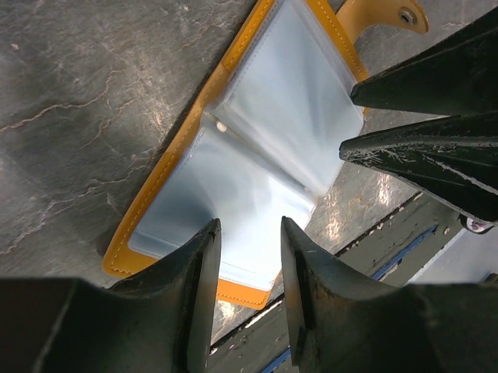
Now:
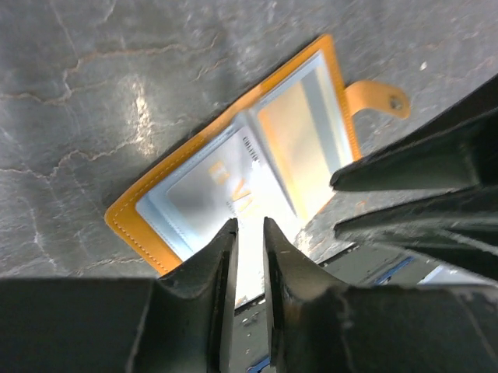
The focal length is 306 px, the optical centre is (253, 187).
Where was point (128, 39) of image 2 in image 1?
out of view
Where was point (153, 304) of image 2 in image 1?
on the gripper
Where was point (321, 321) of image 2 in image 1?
on the gripper
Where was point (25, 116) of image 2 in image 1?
out of view
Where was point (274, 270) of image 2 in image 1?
on the gripper
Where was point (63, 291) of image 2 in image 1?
on the gripper
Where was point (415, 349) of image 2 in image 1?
on the gripper
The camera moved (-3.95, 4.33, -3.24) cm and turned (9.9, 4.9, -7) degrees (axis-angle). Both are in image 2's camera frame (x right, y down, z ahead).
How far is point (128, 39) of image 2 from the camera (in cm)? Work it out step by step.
Same point in image 1: out of view, so can't triangulate
Estimated depth ≈ 12.0 cm
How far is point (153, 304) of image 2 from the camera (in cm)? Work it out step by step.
Same point in image 1: it moves with the camera, so can't triangulate
Estimated depth ≈ 3.4 cm
